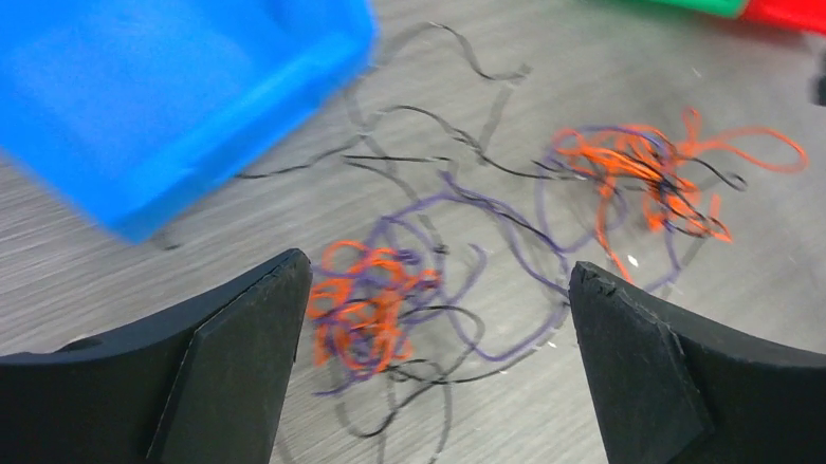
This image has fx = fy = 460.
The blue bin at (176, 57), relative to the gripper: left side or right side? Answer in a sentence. That's left.
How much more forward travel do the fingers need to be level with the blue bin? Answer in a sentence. I'd say 5.9 inches.
